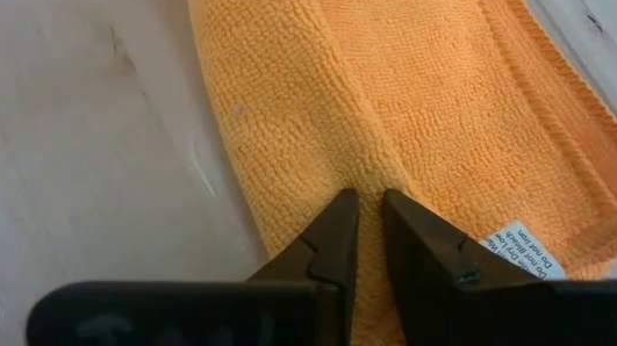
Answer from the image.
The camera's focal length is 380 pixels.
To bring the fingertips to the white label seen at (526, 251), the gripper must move 5.1 centimeters to the right, 1.9 centimeters down and 0.3 centimeters forward.
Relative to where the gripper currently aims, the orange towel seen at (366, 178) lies 0.1 centimeters to the left and 0.9 centimeters up.
